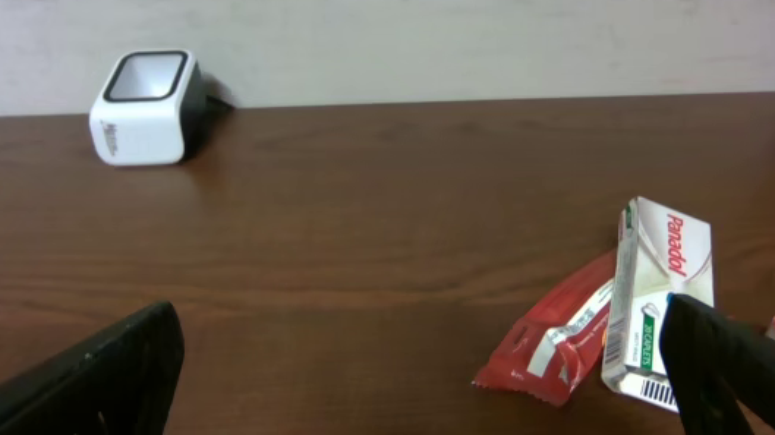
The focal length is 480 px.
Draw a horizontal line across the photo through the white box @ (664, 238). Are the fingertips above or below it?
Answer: The fingertips appear below the white box @ (664, 238) in the photo.
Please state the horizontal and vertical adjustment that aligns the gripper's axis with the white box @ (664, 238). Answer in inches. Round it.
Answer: Move the gripper 6 in right and 4 in down.
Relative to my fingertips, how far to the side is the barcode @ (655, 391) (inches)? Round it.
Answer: That's 5 in right.
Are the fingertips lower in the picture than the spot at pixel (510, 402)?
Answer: No.
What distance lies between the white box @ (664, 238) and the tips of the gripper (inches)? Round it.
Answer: Around 10 in to the white box @ (664, 238).
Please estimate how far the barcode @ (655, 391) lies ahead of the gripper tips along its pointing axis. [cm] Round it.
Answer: 11 cm in the pointing direction.
